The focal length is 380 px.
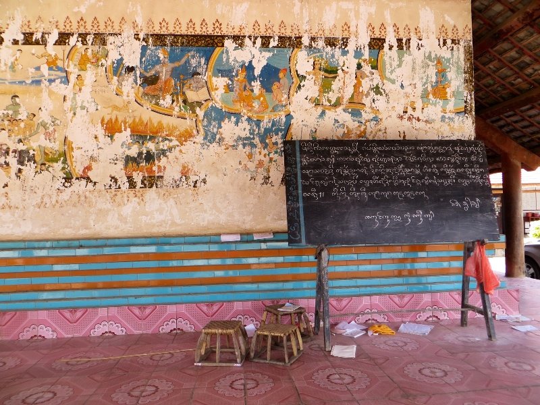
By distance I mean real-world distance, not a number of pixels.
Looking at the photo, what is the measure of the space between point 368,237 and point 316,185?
29.0 inches

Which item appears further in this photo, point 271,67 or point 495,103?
point 495,103

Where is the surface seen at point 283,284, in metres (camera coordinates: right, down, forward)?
(0.16, 0.97, 4.46)

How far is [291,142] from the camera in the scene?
3.98 m

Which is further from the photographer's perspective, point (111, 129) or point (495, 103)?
point (495, 103)

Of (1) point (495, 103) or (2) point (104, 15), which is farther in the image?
(1) point (495, 103)

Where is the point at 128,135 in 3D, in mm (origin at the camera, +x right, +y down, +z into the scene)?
(-1651, -784, 4391)

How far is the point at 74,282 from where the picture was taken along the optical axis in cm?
431

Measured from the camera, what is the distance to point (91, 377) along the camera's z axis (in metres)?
3.17

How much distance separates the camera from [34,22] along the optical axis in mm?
4316

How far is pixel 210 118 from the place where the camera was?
446 centimetres

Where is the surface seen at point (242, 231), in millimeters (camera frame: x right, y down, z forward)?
(-327, 343, 4496)

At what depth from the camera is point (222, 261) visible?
14.5 ft

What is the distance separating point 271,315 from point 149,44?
3463mm

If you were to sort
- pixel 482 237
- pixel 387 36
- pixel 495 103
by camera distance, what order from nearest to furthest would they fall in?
pixel 482 237 < pixel 387 36 < pixel 495 103

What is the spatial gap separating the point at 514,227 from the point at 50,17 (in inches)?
355

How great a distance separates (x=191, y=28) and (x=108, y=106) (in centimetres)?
134

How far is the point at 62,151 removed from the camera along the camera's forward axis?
433 cm

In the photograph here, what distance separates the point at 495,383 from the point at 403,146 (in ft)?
7.81

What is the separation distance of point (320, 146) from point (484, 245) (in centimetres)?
201

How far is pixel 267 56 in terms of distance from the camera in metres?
4.53

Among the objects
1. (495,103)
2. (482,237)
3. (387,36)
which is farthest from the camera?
(495,103)

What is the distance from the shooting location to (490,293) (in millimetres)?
3895
